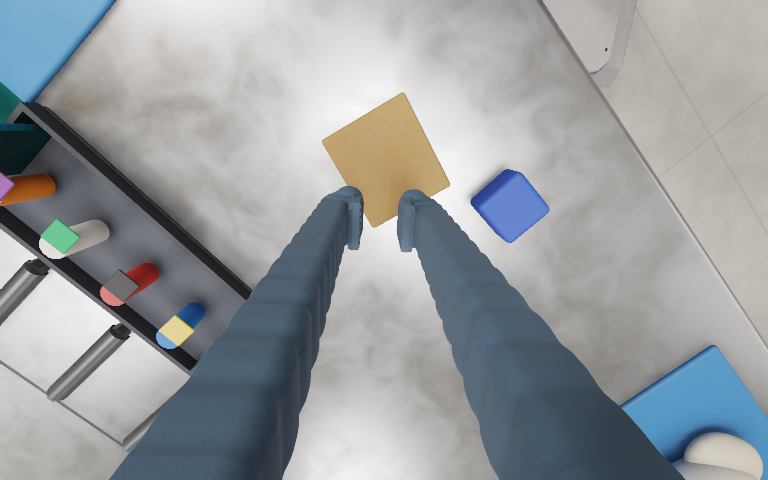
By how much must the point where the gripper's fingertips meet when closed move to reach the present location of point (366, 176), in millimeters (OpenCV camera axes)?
(-14, -43, 46)

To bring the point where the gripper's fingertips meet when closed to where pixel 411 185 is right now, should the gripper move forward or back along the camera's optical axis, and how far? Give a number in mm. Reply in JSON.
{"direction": "forward", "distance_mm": 50}

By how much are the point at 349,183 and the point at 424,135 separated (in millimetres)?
85

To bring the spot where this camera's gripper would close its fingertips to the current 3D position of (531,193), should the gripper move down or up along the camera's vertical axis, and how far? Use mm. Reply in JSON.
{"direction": "up", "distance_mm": 31}

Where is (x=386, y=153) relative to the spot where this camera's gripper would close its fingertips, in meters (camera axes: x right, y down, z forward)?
(0.005, -0.064, 0.041)

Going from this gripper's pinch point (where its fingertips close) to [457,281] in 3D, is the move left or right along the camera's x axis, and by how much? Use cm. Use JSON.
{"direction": "right", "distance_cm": 3.2}

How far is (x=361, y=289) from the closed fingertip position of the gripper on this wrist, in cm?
18.1

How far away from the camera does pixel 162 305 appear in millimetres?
448

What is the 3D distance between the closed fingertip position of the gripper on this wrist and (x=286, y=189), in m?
0.17

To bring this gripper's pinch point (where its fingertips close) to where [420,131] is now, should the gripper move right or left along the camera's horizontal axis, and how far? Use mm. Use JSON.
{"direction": "right", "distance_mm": 37}

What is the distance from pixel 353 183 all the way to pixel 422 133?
0.266ft

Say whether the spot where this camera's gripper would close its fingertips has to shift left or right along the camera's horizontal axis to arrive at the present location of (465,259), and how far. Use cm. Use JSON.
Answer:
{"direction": "right", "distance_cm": 4.0}

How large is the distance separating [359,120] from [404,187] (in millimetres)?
76

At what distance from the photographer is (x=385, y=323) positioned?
47.6cm

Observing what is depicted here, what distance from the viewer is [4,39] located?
1.185 feet

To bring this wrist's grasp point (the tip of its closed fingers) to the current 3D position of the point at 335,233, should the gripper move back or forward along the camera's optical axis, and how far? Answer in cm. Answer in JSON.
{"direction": "back", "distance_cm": 10.3}

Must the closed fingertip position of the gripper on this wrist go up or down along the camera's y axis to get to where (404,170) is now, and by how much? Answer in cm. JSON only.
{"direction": "up", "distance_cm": 4.9}

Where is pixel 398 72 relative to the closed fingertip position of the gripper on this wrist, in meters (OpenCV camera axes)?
(0.019, -0.163, 0.087)

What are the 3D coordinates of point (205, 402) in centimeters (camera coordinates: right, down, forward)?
(-3.6, 3.2, 7.1)

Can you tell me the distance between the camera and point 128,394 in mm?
495
